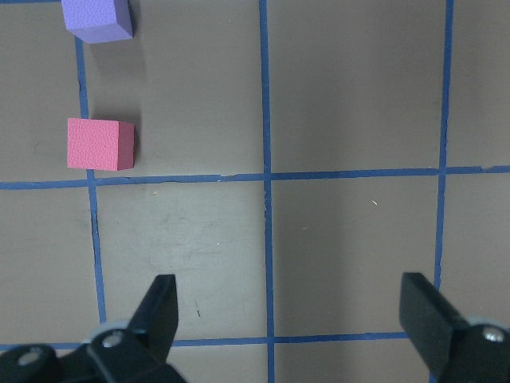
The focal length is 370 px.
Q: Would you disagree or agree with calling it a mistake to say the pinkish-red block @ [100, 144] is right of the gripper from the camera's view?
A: Agree.
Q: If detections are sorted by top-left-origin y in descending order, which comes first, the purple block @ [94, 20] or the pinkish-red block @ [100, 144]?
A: The pinkish-red block.
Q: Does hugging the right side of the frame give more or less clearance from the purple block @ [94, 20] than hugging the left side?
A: More.
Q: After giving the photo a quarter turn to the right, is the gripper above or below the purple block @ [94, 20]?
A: Below.
